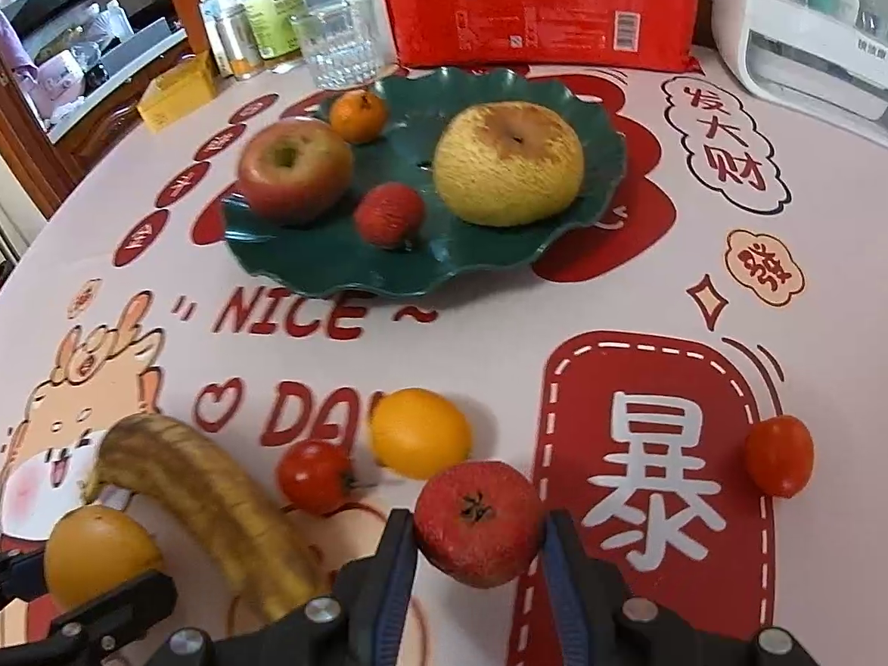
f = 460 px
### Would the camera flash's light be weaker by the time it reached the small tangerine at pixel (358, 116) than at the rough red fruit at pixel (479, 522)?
Yes

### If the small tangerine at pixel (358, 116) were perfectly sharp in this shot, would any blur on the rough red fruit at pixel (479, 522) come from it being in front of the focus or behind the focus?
In front of the focus

